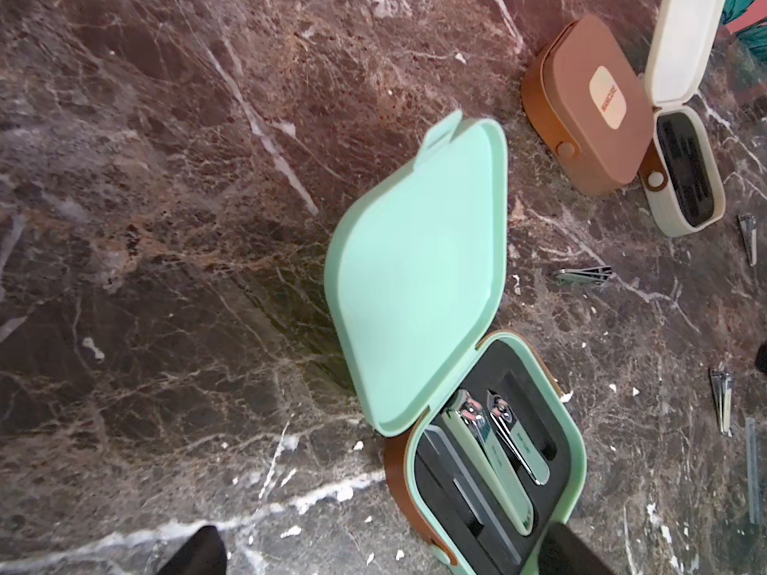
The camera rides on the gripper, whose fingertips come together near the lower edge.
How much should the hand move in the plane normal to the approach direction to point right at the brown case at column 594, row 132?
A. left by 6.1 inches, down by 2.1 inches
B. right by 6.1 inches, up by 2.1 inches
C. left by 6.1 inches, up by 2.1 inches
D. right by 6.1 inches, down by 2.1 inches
B
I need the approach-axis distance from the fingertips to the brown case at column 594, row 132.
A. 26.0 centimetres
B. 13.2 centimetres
A
